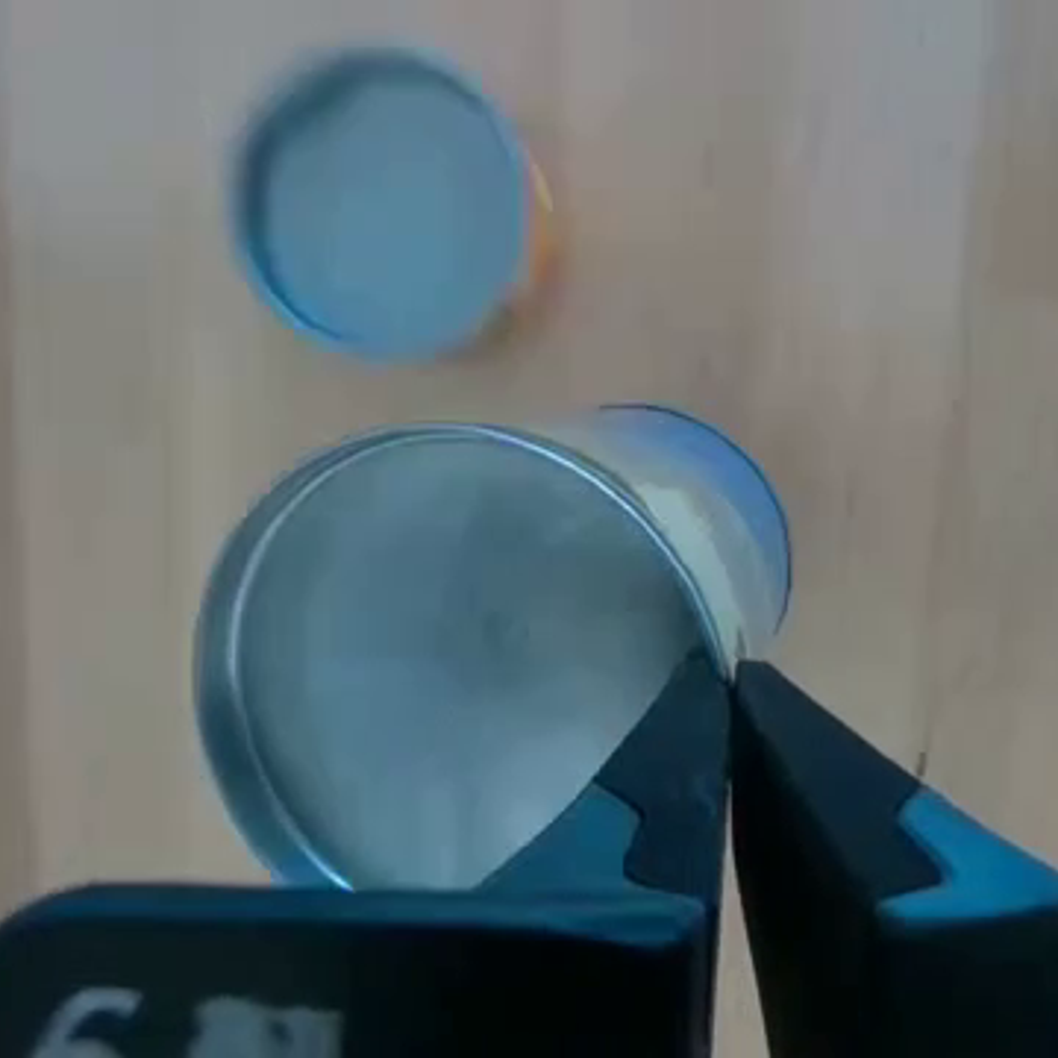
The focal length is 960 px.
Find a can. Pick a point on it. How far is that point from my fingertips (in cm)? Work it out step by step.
Where the fingertips would meet: pixel (719, 704), depth ≈ 11.0 cm
Can: pixel (392, 195), depth ≈ 19.9 cm
Forward = object depth - fingertip depth = 19.9 - 11.0 = 8.9 cm
Right of the fingertips ≈ -6.0 cm
Down from the fingertips ≈ -9.1 cm
Straight-line distance = √(forward² + right² + down²) = √(8.9² + (-6.0)² + (-9.1)²) = 14.1 cm
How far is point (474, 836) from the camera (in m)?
0.13
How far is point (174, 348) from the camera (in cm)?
23.8
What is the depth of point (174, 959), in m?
0.04
